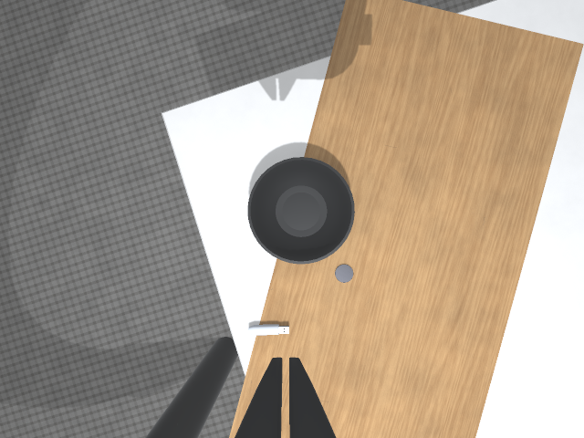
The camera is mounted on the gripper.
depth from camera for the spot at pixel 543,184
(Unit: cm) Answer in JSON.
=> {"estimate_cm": 40.0}
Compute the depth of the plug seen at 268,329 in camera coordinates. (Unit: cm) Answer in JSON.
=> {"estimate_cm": 39.9}
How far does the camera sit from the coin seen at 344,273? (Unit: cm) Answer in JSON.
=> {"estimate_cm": 40.7}
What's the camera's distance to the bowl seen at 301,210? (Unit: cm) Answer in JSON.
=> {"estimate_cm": 40.7}
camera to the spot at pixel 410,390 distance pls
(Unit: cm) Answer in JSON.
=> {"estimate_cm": 40.6}
